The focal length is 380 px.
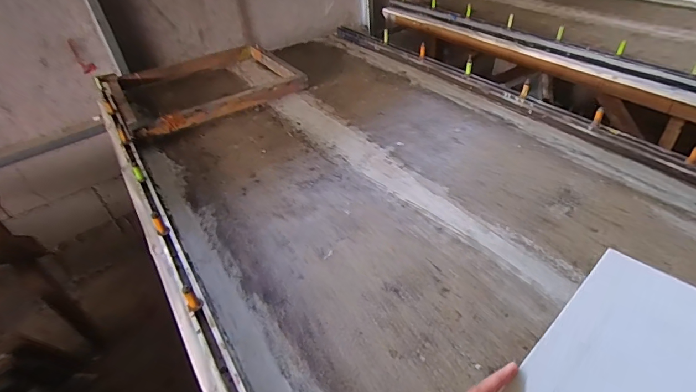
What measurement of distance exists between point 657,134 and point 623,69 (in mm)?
211

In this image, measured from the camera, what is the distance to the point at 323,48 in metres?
1.47

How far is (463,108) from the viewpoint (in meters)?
1.03

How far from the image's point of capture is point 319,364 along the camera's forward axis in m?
0.52

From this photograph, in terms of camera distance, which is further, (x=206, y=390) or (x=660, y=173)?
(x=660, y=173)

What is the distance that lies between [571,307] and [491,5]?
1641 millimetres

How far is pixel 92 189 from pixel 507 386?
1.77m

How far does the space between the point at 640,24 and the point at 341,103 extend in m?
1.16

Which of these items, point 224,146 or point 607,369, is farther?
point 224,146

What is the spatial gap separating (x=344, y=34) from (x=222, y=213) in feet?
3.44

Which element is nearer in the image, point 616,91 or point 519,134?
point 519,134

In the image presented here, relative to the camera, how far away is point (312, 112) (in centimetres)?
107.6

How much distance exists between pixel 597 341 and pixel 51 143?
1.75m

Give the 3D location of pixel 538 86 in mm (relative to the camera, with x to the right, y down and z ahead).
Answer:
(1063, -609, 2122)

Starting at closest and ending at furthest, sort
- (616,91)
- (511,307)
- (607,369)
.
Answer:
1. (607,369)
2. (511,307)
3. (616,91)

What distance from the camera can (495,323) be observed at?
1.782 ft

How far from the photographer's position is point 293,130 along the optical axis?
1.01m

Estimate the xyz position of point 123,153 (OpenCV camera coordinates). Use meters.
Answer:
(-0.561, -0.107, 0.949)

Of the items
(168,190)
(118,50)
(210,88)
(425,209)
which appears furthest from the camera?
(118,50)

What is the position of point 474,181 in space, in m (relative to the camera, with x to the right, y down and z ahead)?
(0.260, -0.029, 0.783)

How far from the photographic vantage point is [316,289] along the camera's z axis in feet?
2.00

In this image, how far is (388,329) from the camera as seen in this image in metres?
0.55

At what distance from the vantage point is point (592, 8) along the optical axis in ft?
5.09
